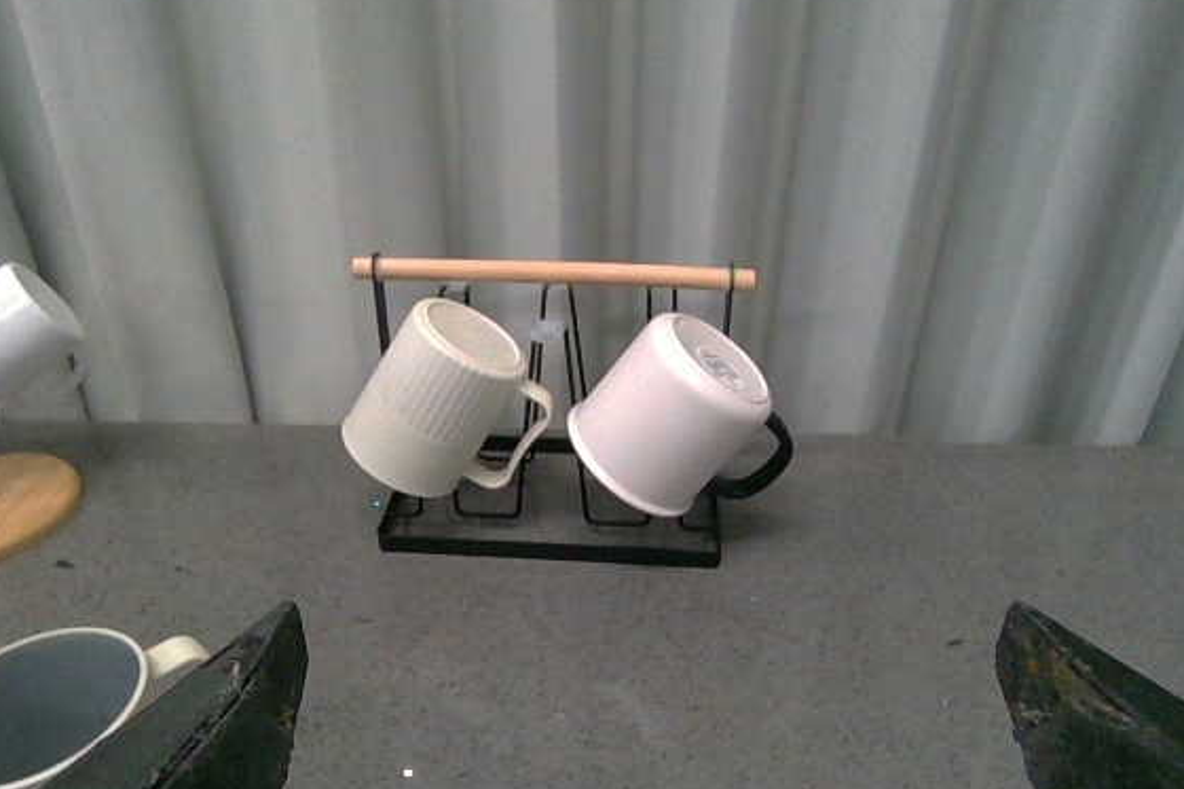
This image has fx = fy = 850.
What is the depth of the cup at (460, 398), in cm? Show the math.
Physical size ~ 11.3 cm
Edges: (403, 491), (502, 331)
Apparent size = sqrt((502 - 403)**2 + (491 - 331)**2) = 188 px
Depth = focal length * physical size / apparent size = 850 * 11.3 / 188 = 51.1 cm
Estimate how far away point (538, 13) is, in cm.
53.8
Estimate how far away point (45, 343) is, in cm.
53.7
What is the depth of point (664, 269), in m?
0.51
